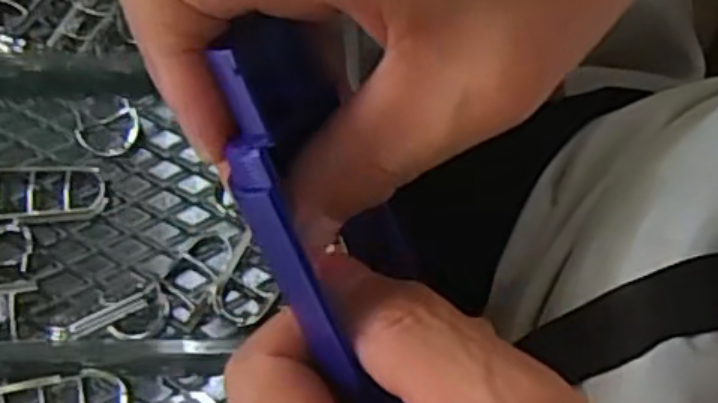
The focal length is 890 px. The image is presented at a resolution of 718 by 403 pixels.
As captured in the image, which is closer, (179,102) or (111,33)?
(179,102)

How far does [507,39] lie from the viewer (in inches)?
7.23

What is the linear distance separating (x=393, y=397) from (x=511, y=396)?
0.095ft

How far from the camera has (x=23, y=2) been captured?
35.7 cm

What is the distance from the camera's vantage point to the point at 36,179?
326 millimetres

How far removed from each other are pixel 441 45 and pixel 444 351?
0.216 feet

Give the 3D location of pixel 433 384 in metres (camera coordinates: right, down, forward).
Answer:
(0.016, 0.039, 0.193)

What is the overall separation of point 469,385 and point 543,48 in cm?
7.3

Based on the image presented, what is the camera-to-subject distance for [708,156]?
1.150ft

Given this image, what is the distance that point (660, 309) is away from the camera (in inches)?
12.21

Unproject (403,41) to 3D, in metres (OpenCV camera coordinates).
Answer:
(0.010, -0.034, 0.186)

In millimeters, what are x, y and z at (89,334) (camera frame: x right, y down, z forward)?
(-87, 43, 290)

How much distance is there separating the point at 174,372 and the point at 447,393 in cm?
13.7

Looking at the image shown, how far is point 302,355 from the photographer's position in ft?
0.69

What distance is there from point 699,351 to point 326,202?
6.25 inches

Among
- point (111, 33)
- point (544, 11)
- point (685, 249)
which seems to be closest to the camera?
point (544, 11)

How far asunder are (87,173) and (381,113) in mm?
170

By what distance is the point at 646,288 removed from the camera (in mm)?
314

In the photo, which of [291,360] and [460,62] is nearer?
[460,62]

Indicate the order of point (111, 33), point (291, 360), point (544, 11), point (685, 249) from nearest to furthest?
1. point (544, 11)
2. point (291, 360)
3. point (685, 249)
4. point (111, 33)

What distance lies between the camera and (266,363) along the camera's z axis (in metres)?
0.21

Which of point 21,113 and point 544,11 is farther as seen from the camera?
point 21,113

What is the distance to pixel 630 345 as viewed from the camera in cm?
31.9
